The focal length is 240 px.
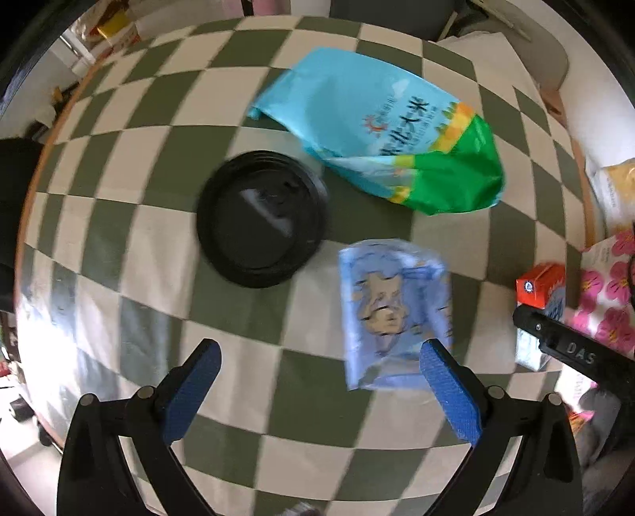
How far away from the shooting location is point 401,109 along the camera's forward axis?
136 mm

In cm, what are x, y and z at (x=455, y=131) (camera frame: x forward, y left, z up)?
(13.0, -9.4, 9.6)

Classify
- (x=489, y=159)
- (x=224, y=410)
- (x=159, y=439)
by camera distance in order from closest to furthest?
(x=159, y=439) → (x=489, y=159) → (x=224, y=410)

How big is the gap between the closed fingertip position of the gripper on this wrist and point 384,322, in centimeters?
3.9

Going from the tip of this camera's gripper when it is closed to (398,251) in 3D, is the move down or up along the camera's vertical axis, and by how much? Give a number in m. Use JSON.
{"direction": "up", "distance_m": 0.046}

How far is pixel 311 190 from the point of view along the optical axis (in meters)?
0.155

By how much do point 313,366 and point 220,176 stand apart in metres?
0.152

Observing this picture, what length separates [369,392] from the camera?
16.6 centimetres

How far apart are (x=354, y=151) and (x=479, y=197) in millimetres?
86

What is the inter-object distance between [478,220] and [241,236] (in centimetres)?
19.4

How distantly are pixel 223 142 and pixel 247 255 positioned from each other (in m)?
0.100

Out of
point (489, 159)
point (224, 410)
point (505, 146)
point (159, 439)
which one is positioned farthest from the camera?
point (505, 146)

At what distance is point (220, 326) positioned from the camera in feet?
0.536

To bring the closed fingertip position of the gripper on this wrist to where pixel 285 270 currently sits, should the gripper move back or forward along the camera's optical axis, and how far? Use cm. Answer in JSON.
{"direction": "forward", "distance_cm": 2.6}

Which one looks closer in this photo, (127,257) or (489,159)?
(489,159)

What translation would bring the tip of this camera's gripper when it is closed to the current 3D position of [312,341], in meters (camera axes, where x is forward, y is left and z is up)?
(0.035, 0.005, -0.016)

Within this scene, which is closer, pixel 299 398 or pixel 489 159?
pixel 489 159

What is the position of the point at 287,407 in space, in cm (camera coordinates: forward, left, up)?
(16.3, 2.5, -10.5)

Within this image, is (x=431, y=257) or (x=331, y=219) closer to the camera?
(x=431, y=257)

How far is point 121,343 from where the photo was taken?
0.158m

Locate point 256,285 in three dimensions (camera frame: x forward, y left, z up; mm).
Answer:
(154, 41, -10)

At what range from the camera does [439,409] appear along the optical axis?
0.550 feet

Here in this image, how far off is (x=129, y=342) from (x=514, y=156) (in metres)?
0.426

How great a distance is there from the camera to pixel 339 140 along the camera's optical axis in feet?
0.480

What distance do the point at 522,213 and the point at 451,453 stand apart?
0.836ft

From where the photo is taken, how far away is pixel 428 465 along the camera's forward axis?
16.5cm

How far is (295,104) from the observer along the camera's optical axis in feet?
0.471
